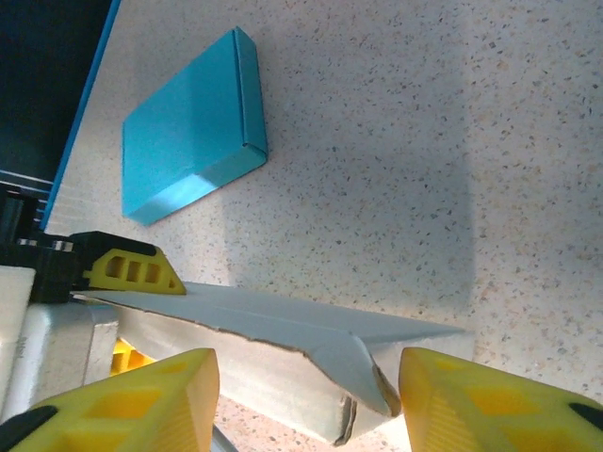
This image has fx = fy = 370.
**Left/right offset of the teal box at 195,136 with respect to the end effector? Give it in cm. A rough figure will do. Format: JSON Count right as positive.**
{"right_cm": -11}

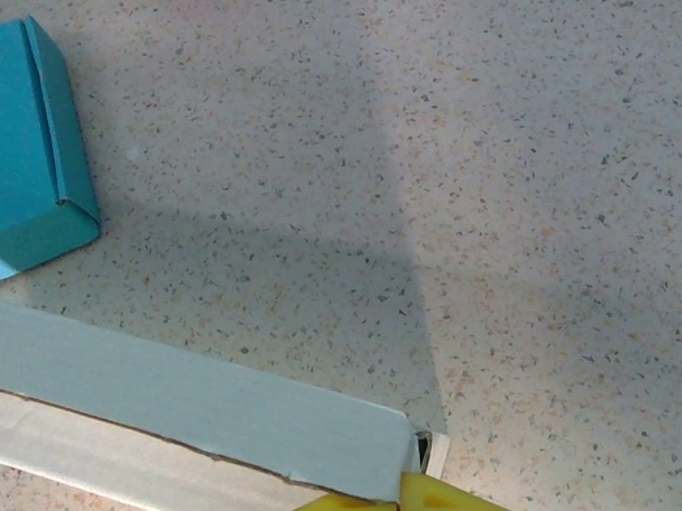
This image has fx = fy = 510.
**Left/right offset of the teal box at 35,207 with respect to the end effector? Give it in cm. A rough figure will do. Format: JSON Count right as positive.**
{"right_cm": -18}

